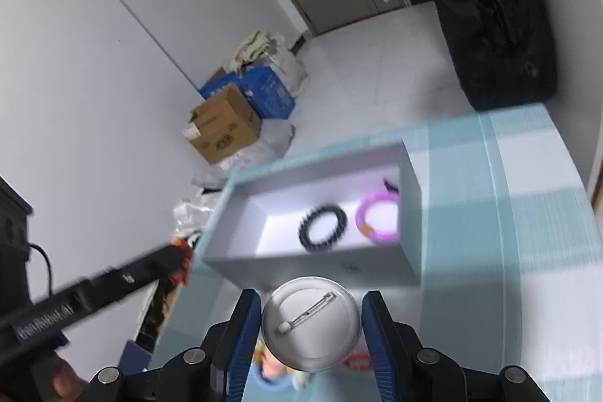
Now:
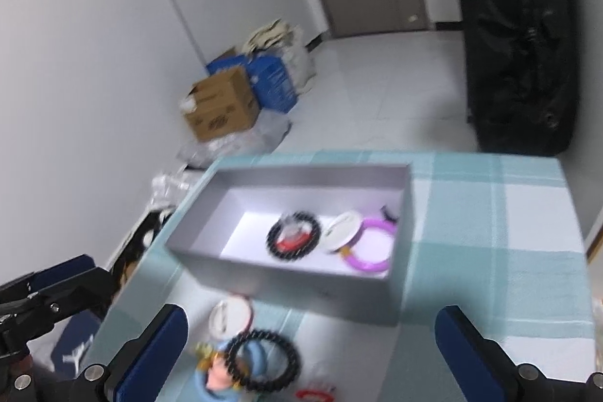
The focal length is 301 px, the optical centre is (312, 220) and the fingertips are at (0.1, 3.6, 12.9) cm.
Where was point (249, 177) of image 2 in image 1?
[265, 184]
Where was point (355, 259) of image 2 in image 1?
[374, 233]
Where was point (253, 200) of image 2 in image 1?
[273, 203]
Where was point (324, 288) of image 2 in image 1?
[348, 263]
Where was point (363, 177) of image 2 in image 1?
[367, 161]
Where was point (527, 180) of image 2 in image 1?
[517, 129]
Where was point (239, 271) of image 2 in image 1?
[275, 266]
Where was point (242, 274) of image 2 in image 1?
[277, 268]
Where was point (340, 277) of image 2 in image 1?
[362, 250]
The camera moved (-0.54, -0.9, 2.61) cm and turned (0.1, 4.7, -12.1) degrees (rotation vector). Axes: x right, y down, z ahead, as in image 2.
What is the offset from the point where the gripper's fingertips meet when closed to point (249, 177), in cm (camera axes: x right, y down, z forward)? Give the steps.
In image 1: (265, 184)
Lens distortion: small
Corrected for the turn = (265, 184) rotated by (-0.1, -4.7, 12.1) degrees = (248, 172)
Disparity in y = 172 - 177 = -5 px, too small to triangulate
Depth by eye ≈ 27.3 cm
Right of the camera ≈ -5.9 cm
Down from the camera ≈ -4.0 cm
From the fingertips = (right, down, depth) - fingertips = (-5.9, -4.0, 27.3) - (0.1, 3.6, 12.9) = (-6.0, -7.6, 14.4) cm
Would closing now pinch that exact spot? no
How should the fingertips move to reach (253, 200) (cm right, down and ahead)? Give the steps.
In image 1: (273, 203)
Lens distortion: small
Corrected for the turn = (273, 203) rotated by (-0.1, -4.7, 12.1) degrees = (252, 193)
Disparity in y = 193 - 200 = -7 px, too small to triangulate
Depth by eye ≈ 29.5 cm
Right of the camera = (x - centre x) * depth / focal length = (253 - 312) * 29.5 / 301 = -5.8 cm
Down from the camera = (y - centre y) * depth / focal length = (200 - 220) * 29.5 / 301 = -2.0 cm
From the fingertips = (right, down, depth) - fingertips = (-5.8, -2.0, 29.5) - (0.1, 3.6, 12.9) = (-5.9, -5.6, 16.6) cm
Would closing now pinch that exact spot? no
